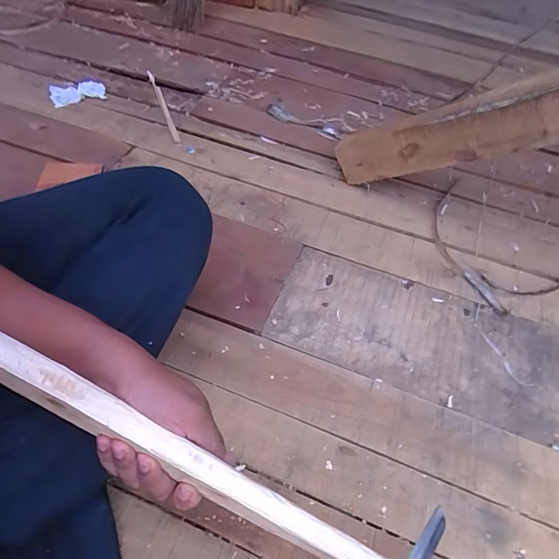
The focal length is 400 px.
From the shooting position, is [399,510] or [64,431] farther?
[399,510]

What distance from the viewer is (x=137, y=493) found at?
44.7 cm

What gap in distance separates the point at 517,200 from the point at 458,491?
2.003ft

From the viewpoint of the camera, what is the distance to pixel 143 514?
1.408 ft

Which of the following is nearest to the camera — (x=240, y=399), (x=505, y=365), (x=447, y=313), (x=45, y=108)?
(x=240, y=399)

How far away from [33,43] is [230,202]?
856mm

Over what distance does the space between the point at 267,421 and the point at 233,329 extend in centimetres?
14.2

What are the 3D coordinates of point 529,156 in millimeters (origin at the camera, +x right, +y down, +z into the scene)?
(544, -268, 872)

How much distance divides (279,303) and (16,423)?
366mm

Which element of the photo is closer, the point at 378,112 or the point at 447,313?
the point at 447,313

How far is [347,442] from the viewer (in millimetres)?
490

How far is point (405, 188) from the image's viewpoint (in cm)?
82.0

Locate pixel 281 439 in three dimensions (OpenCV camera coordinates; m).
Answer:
(0.002, 0.195, 0.487)

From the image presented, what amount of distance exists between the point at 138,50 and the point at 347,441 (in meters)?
1.184

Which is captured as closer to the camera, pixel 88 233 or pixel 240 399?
pixel 88 233

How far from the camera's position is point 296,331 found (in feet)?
1.946

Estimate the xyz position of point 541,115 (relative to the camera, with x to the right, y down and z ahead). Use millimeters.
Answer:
(364, -227, 555)

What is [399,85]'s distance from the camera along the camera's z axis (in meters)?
1.120

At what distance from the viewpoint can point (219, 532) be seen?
1.391ft

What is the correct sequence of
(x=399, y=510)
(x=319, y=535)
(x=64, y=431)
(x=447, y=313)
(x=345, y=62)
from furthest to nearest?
1. (x=345, y=62)
2. (x=447, y=313)
3. (x=399, y=510)
4. (x=64, y=431)
5. (x=319, y=535)

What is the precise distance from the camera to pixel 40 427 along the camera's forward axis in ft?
1.159

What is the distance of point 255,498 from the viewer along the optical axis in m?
0.301

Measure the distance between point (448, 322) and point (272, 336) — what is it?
276 millimetres
